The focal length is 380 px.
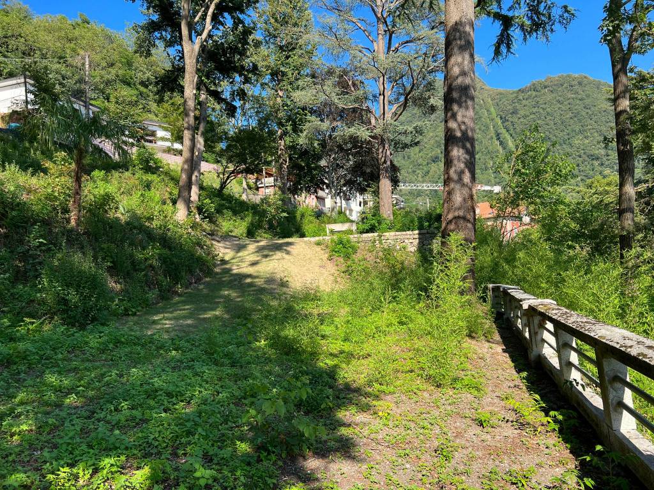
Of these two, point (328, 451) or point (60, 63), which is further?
point (60, 63)

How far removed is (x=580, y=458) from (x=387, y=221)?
15402mm

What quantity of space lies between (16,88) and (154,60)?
90.7ft

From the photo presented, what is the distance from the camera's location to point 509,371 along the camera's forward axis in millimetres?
5340

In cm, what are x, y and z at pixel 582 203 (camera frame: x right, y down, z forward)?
(970, -156, 1453)

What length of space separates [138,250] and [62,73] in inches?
1840

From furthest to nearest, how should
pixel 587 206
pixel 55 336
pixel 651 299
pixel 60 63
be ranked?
1. pixel 60 63
2. pixel 587 206
3. pixel 651 299
4. pixel 55 336

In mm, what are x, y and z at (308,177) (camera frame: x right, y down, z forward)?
(-1772, -6336, 36031)

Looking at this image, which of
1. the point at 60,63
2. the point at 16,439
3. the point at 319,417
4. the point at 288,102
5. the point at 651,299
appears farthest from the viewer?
the point at 60,63

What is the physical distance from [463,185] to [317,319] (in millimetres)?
4106

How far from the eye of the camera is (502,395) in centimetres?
457

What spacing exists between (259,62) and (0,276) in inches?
971

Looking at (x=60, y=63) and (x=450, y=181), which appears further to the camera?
(x=60, y=63)

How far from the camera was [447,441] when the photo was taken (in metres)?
3.57

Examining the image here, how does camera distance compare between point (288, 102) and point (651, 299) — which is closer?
point (651, 299)

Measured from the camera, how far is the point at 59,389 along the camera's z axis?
4.05 metres

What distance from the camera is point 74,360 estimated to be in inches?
199

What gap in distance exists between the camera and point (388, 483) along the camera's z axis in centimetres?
294

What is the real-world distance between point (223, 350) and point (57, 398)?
7.16 feet

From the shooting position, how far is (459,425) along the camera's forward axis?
12.7 ft

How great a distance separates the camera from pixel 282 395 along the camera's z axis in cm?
332

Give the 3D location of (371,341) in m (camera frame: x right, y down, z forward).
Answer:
(0.71, 1.54, 6.09)

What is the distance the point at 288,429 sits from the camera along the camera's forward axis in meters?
3.38
